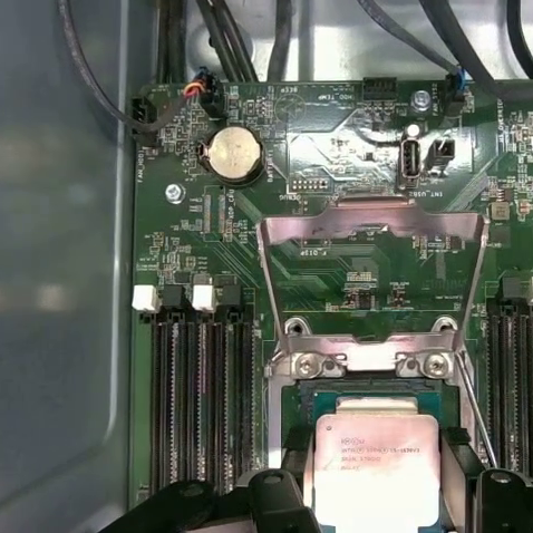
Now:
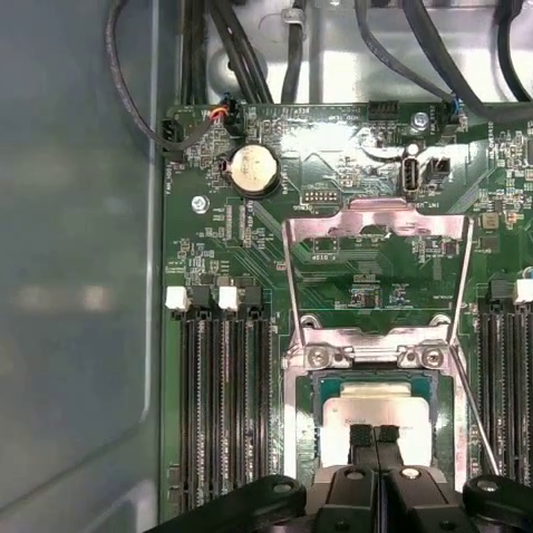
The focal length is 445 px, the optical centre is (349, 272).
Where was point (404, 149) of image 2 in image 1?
[403, 132]
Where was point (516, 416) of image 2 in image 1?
[531, 432]
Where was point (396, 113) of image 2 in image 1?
[394, 91]
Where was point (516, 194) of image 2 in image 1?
[529, 182]
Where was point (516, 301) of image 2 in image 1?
[532, 301]
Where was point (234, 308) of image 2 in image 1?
[210, 309]
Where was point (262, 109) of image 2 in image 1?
[245, 89]
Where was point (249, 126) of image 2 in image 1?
[230, 107]
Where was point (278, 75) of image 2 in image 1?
[264, 52]
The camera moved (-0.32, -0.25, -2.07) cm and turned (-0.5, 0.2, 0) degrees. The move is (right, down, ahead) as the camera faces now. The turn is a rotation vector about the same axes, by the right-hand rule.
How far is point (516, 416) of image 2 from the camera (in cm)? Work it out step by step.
Match in image 1: (531, 432)
Lens distortion: small
Corrected for the turn = (531, 432) rotated by (0.5, -0.2, 0) degrees = (529, 427)
Shift in x = 529 - 516 = 13 px
Pixels from centre = 529 - 349 = 180 px
Depth = (focal length × move right - pixels from centre × move ahead) / shift = (445 × (-0.32) - 180 × (-2.07)) / 13 = (-142.4 - (-372.6)) / 13 = 230.2 / 13 = 17.7 cm
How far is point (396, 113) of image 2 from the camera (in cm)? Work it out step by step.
Match in image 1: (394, 91)
Lens distortion: small
Corrected for the turn = (394, 91) rotated by (0.5, -0.2, 0) degrees = (393, 87)
Shift in y = 87 - 113 = -26 px
Pixels from centre = 87 - 272 = -185 px
Depth = (focal length × move down - pixels from centre × move ahead) / shift = (445 × (-0.25) - (-185) × (-2.07)) / (-26) = (-111.25 - 382.95) / (-26) = -494.2 / (-26) = 19.0 cm
